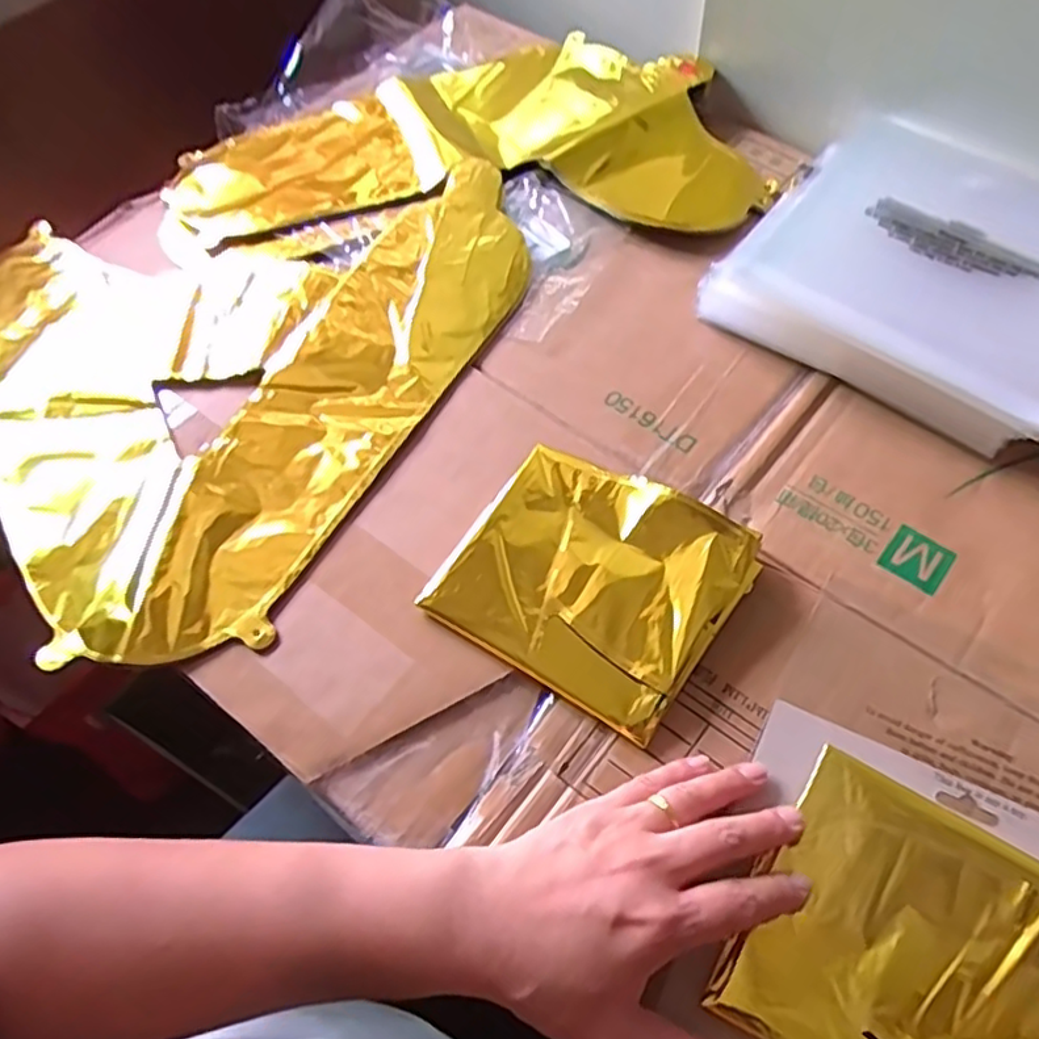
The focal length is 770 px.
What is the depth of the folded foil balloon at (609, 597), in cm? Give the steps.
Opposite edges: (484, 509), (707, 649)
Real size ≈ 13.8 cm
Apparent size = √((707 - 484)² + (649 - 509)²) = 263 px
Depth = focal length × real size / apparent size = 770 × 13.8 / 263 = 40.4 cm
